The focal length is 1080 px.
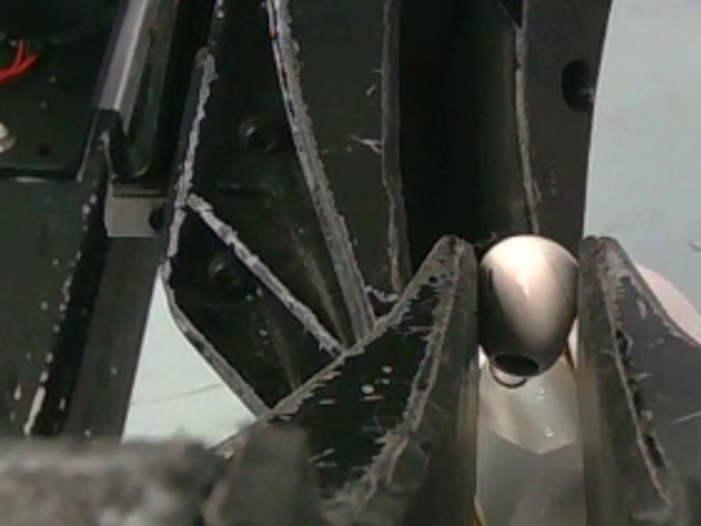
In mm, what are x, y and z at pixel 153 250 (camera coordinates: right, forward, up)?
(-86, 511, 7)

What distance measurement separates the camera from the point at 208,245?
19.8 cm

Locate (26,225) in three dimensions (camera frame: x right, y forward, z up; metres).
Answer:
(-0.141, 0.511, 0.019)

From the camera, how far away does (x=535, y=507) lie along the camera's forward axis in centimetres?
14.5

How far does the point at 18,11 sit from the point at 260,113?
38.0cm

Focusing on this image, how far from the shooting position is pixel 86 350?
487mm

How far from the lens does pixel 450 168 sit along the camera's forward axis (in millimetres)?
199

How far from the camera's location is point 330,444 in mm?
84

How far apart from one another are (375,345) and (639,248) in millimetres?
417

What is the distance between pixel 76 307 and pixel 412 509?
17.37 inches

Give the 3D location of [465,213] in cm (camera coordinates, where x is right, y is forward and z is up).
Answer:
(2.1, 19.4, 0.9)

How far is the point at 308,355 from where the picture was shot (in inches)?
7.22

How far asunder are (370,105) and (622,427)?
93 millimetres

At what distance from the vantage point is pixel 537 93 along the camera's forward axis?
17.9cm

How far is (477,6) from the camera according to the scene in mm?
190

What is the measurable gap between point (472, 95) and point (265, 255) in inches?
1.80

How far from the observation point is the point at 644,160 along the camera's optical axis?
526 mm
